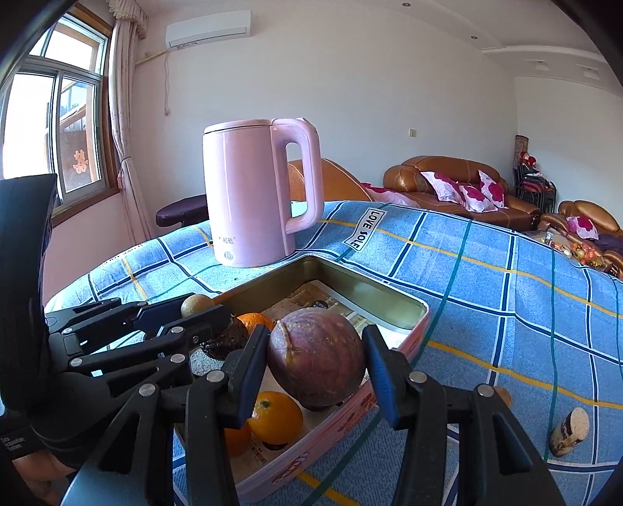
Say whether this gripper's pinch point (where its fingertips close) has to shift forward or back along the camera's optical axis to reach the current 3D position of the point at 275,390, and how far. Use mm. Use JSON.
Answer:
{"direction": "forward", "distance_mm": 34}

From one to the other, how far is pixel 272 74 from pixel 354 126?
0.966m

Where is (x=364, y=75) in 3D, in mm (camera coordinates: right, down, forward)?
(509, -1963, 1816)

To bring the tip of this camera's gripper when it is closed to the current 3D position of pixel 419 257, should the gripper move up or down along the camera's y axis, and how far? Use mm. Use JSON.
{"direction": "up", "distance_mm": 51}

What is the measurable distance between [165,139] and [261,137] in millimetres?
2121

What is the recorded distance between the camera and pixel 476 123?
2285 mm

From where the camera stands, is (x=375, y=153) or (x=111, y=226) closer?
(x=111, y=226)

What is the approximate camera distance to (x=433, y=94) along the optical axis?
202.8 cm

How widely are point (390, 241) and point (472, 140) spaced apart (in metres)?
3.348

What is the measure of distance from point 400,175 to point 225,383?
8.006 ft

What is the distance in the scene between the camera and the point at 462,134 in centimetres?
232.3

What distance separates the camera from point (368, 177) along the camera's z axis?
2339 mm

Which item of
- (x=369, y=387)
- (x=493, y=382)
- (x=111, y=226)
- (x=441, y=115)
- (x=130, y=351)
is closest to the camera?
(x=130, y=351)

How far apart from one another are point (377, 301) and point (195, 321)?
16.3cm

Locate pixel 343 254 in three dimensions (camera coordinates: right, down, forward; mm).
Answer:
(42, -19, 346)

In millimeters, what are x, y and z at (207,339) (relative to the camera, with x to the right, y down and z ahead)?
(-64, 43, 129)

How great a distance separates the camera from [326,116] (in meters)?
1.955

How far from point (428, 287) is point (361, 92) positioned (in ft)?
8.037

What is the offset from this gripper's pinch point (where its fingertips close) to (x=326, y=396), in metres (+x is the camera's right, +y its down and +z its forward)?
(0.004, 0.018, -0.038)

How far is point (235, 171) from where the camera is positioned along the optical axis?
0.296 meters

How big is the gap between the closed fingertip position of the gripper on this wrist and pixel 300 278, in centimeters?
15.0

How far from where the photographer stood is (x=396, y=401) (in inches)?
2.54

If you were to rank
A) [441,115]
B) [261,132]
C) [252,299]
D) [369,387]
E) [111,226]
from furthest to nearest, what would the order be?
[441,115] → [111,226] → [261,132] → [252,299] → [369,387]

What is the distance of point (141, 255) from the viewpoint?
0.336 metres

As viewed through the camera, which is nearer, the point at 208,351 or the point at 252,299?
the point at 208,351

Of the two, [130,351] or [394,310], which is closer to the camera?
[130,351]

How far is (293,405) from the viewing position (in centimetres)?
12.9
